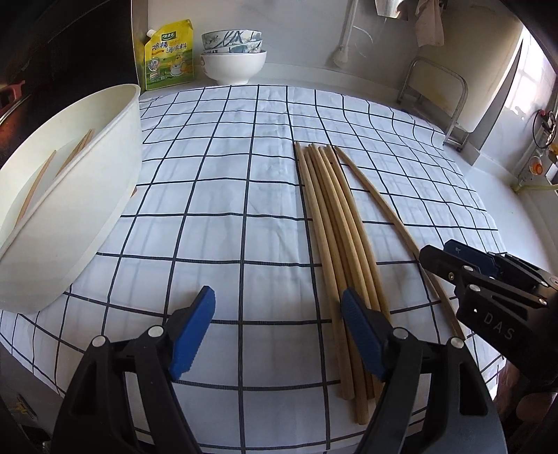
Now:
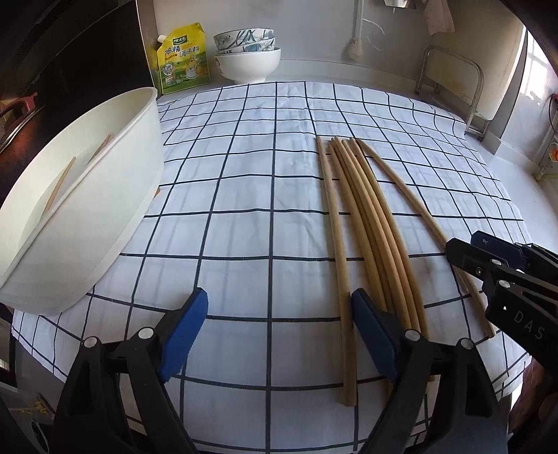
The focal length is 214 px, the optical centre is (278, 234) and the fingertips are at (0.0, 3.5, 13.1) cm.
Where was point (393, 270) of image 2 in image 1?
[360, 276]
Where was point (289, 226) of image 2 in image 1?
[261, 231]
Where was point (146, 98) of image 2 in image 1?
[129, 95]
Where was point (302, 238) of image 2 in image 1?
[273, 243]
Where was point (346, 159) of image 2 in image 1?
[320, 166]
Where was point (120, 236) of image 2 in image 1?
[98, 234]
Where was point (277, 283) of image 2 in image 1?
[247, 287]
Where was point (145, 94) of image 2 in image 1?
[128, 91]
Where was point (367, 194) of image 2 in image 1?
[338, 201]
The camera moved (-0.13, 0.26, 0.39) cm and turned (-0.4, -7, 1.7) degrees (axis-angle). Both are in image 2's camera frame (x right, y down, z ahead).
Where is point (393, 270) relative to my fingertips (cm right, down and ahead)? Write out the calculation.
Match in image 1: (360, 276)
Lens distortion: too large to triangulate
Estimated depth ~ 11.8 cm
Right of the camera ~ 7.2 cm
Down from the camera ~ 2.3 cm
From the fingertips = (right, down, depth) - fingertips = (7.2, 2.3, 11.8) - (0.0, 3.5, 13.1) = (7.2, -1.2, -1.3) cm
Between the fingers? no
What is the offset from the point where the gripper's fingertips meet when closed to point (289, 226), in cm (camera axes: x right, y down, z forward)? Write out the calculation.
Match in image 1: (261, 231)
Lens distortion: small
With the camera's turn undone = (261, 231) rotated by (0.4, 7, -1.7) degrees = (287, 230)
Shift in y = 230 - 226 = 4 px, too small to triangulate
Estimated depth ~ 14.9 cm
Right of the camera = (x - centre x) * depth / focal length = (289 - 278) * 14.9 / 214 = 0.8 cm
Down from the camera = (y - centre y) * depth / focal length = (226 - 234) * 14.9 / 214 = -0.6 cm
From the fingertips = (right, down, depth) - fingertips = (0.8, -0.6, 14.9) - (0.0, 3.5, 13.1) = (0.8, -4.1, 1.8) cm
Between the fingers? no
